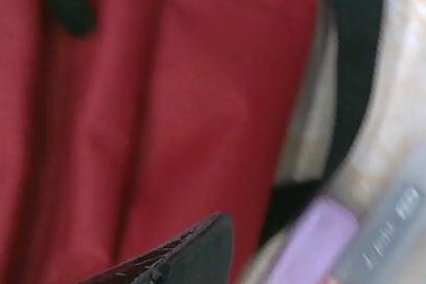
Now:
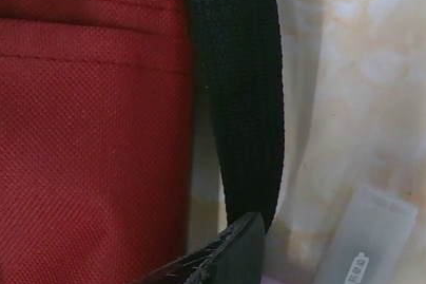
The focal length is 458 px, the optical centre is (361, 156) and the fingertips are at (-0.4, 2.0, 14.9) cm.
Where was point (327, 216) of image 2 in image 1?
[387, 163]
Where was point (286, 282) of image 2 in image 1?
[347, 207]
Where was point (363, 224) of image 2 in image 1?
[417, 169]
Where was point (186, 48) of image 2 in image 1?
[315, 11]
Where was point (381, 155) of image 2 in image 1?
out of view
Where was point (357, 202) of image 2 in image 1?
[413, 155]
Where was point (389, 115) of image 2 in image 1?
out of view
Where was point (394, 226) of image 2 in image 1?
out of view
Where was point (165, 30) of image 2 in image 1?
out of view
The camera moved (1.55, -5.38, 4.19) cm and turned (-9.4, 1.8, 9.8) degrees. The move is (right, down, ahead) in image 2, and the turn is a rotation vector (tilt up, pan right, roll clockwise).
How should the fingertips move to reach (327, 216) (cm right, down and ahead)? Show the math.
Same point in image 1: (387, 163)
Lens distortion: small
With the camera's turn undone = (387, 163) rotated by (9.4, -1.8, -9.8) degrees = (367, 84)
Shift in y = 84 - 216 = -132 px
Pixels from centre = 84 - 156 = -72 px
Depth = (focal length × move down - pixels from centre × move ahead) / shift = (458 × (-5.38) - (-72) × 4.19) / (-132) = (-2464.04 - (-301.68)) / (-132) = -2162.36 / (-132) = 16.4 cm
Right of the camera = (x - centre x) × depth / focal length = (327 - 361) × 16.4 / 458 = -1.2 cm
Down from the camera = (y - centre y) × depth / focal length = (216 - 156) × 16.4 / 458 = 2.1 cm
From the fingertips = (right, down, depth) - fingertips = (-1.2, 2.1, 16.4) - (-0.4, 2.0, 14.9) = (-0.8, 0.1, 1.5) cm
Is that point where the fingertips would close? maybe
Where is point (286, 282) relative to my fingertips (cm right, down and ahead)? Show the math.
Same point in image 1: (347, 207)
Lens distortion: small
With the camera's turn undone = (347, 207) rotated by (9.4, -1.8, -9.8) degrees = (335, 135)
Shift in y = 135 - 282 = -147 px
Pixels from centre = 135 - 156 = -21 px
Depth = (focal length × move down - pixels from centre × move ahead) / shift = (458 × (-5.38) - (-21) × 4.19) / (-147) = (-2464.04 - (-87.99)) / (-147) = -2376.05 / (-147) = 16.2 cm
Right of the camera = (x - centre x) × depth / focal length = (286 - 361) × 16.2 / 458 = -2.7 cm
Down from the camera = (y - centre y) × depth / focal length = (282 - 156) × 16.2 / 458 = 4.5 cm
From the fingertips = (right, down, depth) - fingertips = (-2.7, 4.5, 16.2) - (-0.4, 2.0, 14.9) = (-2.3, 2.5, 1.3) cm
Is that point where the fingertips would close? no
